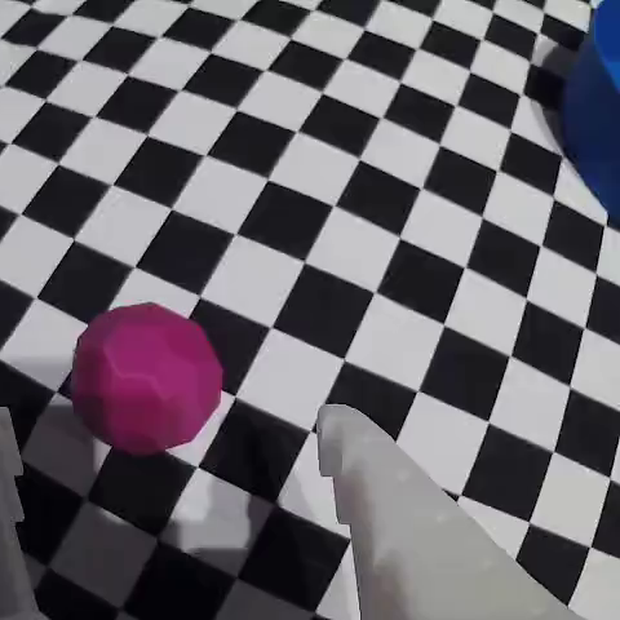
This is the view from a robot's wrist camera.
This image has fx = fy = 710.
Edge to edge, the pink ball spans 1.3 in.
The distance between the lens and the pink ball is 5.6 in.
